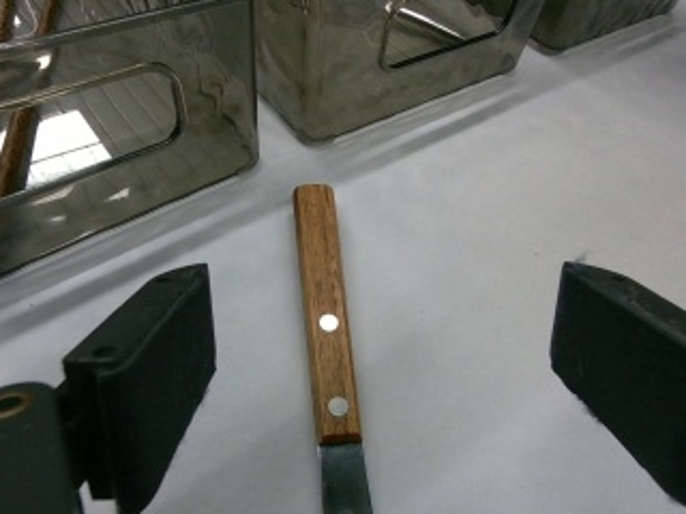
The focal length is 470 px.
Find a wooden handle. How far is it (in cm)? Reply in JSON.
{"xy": [335, 405], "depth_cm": 13.8}
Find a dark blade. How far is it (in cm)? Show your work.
Location: (346, 489)
Edge pixels: (325, 482), (366, 477)
Size in pixels = sqrt((366 - 325)^2 + (482 - 477)^2) = 41 px
Actual size ≈ 1.2 cm
Depth = focal length * actual size / size in pixels = 470 * 1.2 / 41 = 13.8 cm
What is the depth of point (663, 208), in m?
0.219
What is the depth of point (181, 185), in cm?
18.2
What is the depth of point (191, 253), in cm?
17.6
